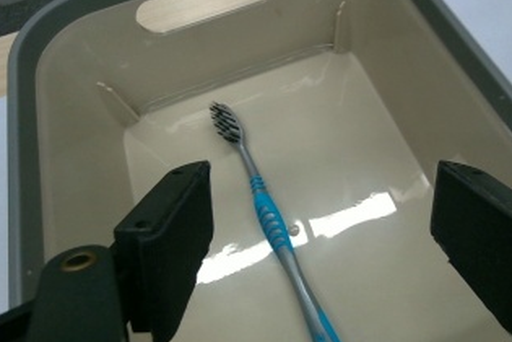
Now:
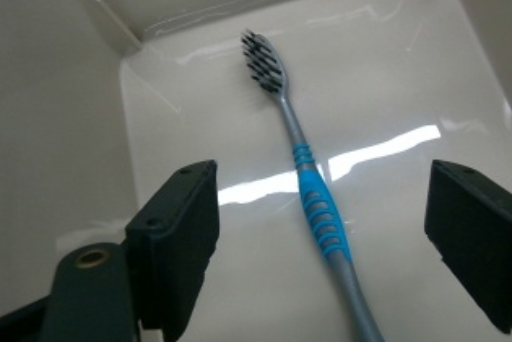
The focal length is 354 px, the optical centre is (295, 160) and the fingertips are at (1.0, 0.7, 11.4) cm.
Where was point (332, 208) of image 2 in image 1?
[278, 217]
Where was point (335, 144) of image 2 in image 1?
[284, 181]
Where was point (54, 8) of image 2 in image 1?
[82, 99]
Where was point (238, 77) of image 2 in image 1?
[209, 135]
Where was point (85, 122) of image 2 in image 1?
[102, 173]
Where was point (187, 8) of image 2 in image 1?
[172, 90]
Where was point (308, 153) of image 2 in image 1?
[260, 182]
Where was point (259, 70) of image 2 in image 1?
[222, 128]
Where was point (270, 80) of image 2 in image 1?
[230, 134]
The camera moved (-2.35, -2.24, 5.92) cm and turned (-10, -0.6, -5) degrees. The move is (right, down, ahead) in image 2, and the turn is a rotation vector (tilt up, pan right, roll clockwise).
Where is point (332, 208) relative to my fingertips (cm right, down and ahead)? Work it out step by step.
Same point in image 1: (278, 217)
Lens distortion: small
Corrected for the turn = (278, 217) rotated by (10, 0.6, 5) degrees = (280, 153)
Disparity in y = 153 - 208 = -55 px
Pixels from centre = 153 - 160 = -7 px
Depth = (focal length * move down - pixels from centre * move ahead) / disparity = (354 * (-2.24) - (-7) * 5.92) / (-55) = (-792.96 - (-41.44)) / (-55) = -751.52 / (-55) = 13.7 cm
Right of the camera = (x - centre x) * depth / focal length = (332 - 295) * 13.7 / 354 = 1.4 cm
Down from the camera = (y - centre y) * depth / focal length = (208 - 160) * 13.7 / 354 = 1.9 cm
From the fingertips = (right, down, depth) - fingertips = (1.4, 1.9, 13.7) - (1.0, 0.7, 11.4) = (0.4, 1.2, 2.3) cm
Between the fingers? no
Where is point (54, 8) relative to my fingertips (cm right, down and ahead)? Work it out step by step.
Same point in image 1: (82, 99)
Lens distortion: small
Corrected for the turn = (82, 99) rotated by (10, 0.6, 5) degrees = (85, 14)
Disparity in x = 85 - 54 = 31 px
Pixels from centre = 85 - 295 = -210 px
Depth = (focal length * move right - pixels from centre * move ahead) / disparity = (354 * (-2.35) - (-210) * 5.92) / 31 = (-831.9 - (-1243.2)) / 31 = 411.3 / 31 = 13.3 cm
Right of the camera = (x - centre x) * depth / focal length = (54 - 295) * 13.3 / 354 = -9.1 cm
Down from the camera = (y - centre y) * depth / focal length = (8 - 160) * 13.3 / 354 = -5.7 cm
From the fingertips = (right, down, depth) - fingertips = (-9.1, -5.7, 13.3) - (1.0, 0.7, 11.4) = (-10.1, -6.4, 1.9) cm
Between the fingers? no
